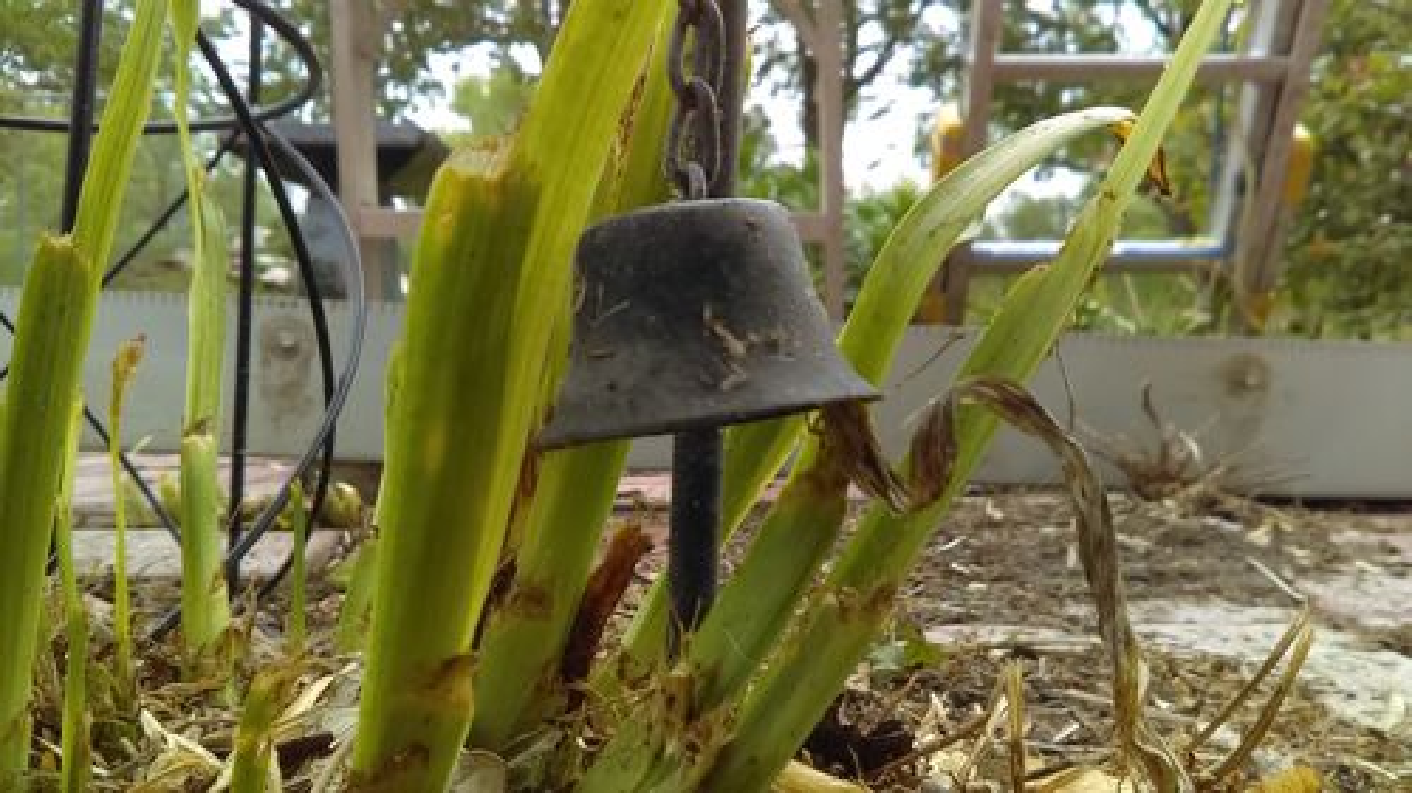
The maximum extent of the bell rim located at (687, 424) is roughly 73 millimetres.
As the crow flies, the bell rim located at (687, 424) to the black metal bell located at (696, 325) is 32 millimetres.
